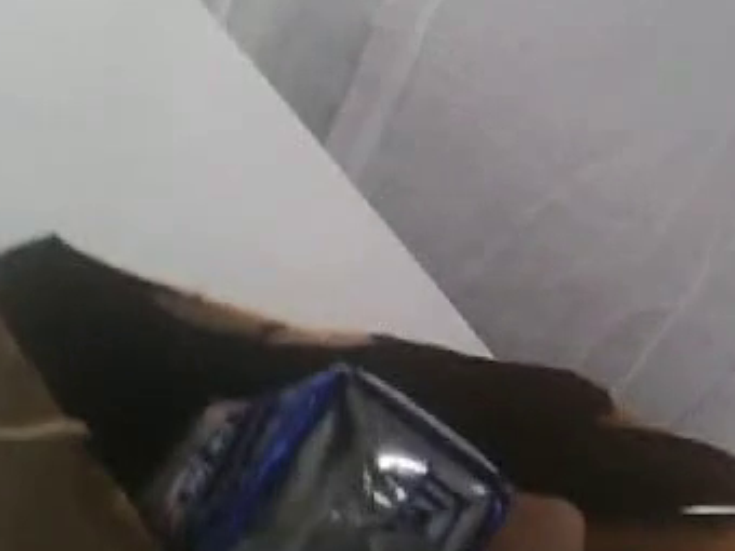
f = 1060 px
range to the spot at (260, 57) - 1.047 metres
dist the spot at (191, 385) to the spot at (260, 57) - 0.823 metres
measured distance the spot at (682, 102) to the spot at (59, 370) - 0.540 metres
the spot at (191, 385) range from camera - 0.261 metres
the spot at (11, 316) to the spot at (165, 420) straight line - 0.052 metres
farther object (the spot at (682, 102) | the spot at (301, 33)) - The spot at (301, 33)
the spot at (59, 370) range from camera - 0.241 metres
